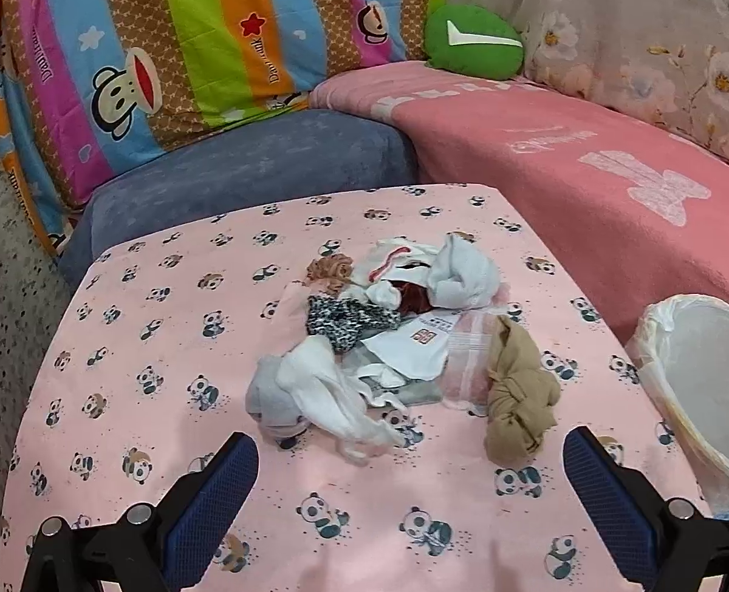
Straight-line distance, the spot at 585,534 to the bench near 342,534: 16.5 cm.
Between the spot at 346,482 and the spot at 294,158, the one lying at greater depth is the spot at 294,158.
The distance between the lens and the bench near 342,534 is 20.6 cm.
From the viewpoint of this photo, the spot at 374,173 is 78.8 cm away.
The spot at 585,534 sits 17.9 cm from the camera.
